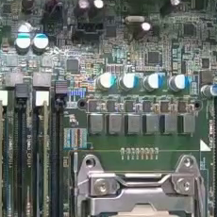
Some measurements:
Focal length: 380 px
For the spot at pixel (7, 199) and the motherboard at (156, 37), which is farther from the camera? The motherboard at (156, 37), I'd say.
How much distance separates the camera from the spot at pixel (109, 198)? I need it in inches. About 8.0 in from the camera.
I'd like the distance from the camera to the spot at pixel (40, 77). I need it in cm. 19.8 cm, roughly.
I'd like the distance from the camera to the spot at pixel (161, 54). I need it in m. The spot at pixel (161, 54) sits about 0.223 m away.
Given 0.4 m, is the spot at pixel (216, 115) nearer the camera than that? Yes.
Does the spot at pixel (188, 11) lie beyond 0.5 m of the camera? No.
